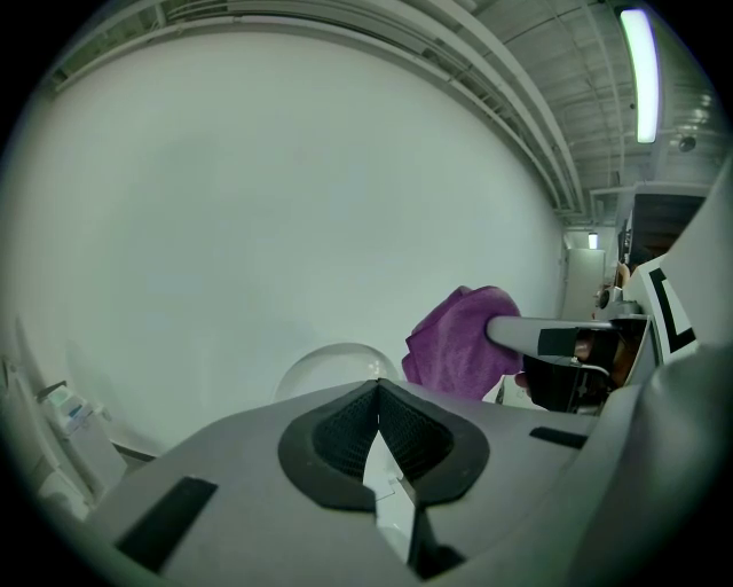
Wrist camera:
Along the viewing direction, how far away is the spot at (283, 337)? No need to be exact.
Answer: The spot at (283, 337) sits about 351 mm away.
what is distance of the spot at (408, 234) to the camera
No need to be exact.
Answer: Roughly 492 mm.
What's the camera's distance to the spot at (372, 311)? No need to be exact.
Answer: About 441 mm from the camera.
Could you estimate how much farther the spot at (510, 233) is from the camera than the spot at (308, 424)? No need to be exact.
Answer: Something like 722 mm.
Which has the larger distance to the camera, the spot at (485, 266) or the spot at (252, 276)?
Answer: My answer is the spot at (485, 266).
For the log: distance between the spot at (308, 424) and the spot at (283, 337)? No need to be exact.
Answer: That's roughly 345 mm.
